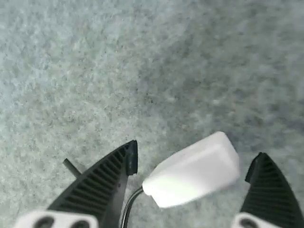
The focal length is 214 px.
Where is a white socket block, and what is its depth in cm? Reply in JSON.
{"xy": [195, 172], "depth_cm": 10.9}
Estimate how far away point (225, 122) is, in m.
0.129
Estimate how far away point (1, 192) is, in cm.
19.8
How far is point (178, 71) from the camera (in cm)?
13.7
